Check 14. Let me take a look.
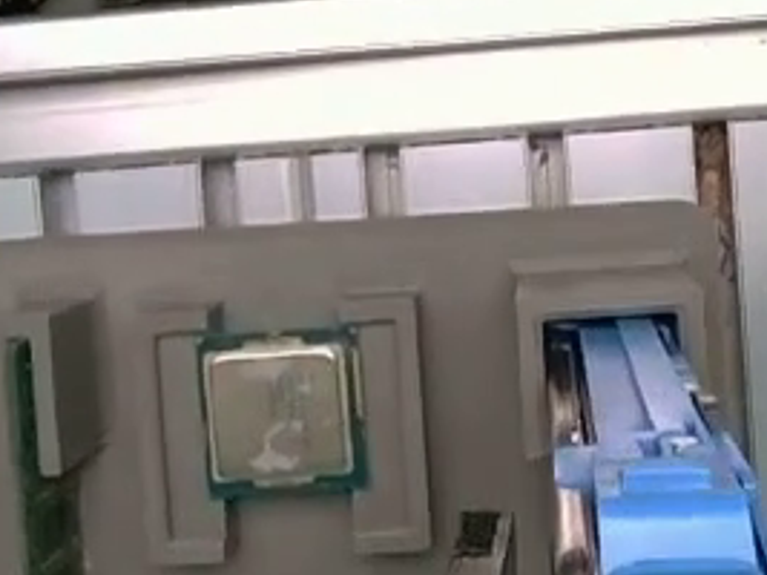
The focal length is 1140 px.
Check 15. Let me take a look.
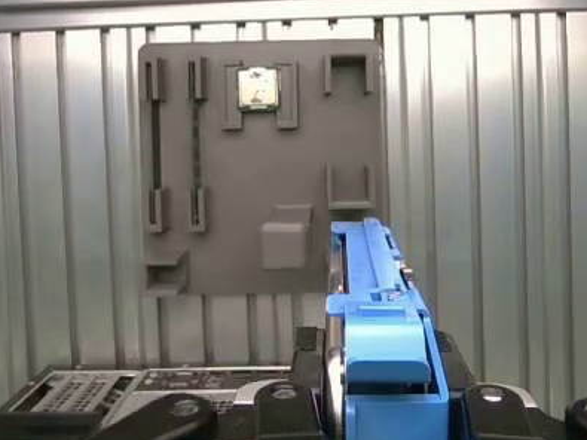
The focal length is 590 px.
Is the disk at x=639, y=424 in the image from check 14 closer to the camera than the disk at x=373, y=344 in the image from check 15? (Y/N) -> N
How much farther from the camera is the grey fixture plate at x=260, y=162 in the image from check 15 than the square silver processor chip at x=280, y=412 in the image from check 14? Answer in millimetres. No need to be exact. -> 251 mm
